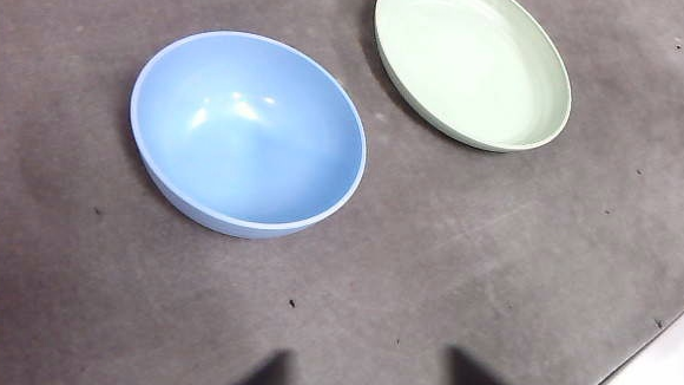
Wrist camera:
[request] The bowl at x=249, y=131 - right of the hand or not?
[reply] no
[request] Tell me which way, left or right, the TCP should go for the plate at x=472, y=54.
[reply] right
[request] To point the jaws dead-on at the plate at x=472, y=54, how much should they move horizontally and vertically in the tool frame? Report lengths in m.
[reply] 0.094m right, 0.052m up
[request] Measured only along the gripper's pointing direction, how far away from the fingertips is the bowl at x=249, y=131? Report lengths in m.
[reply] 0.258m
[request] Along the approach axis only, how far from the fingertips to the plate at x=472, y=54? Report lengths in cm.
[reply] 42.7cm
